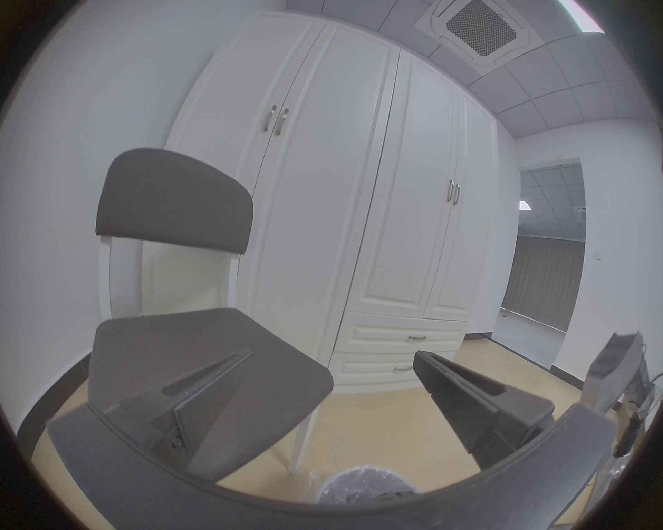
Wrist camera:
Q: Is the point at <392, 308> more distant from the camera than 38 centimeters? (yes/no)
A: Yes.
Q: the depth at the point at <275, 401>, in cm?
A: 21.2 centimeters.
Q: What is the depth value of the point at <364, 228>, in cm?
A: 63.2 centimeters.
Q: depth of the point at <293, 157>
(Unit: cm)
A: 53.7 centimeters.
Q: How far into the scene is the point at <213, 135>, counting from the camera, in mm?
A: 458 millimeters.
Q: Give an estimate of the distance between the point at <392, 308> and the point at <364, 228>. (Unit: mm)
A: 352 millimeters.
